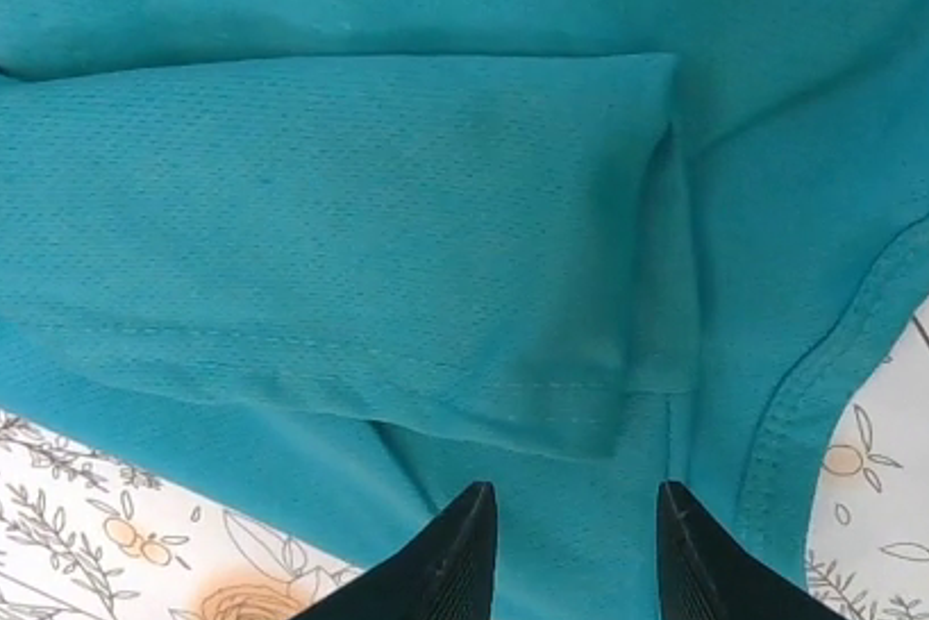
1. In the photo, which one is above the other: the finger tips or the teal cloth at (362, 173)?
The teal cloth at (362, 173)
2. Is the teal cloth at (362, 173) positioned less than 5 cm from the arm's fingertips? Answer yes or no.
No
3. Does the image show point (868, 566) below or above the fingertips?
Below
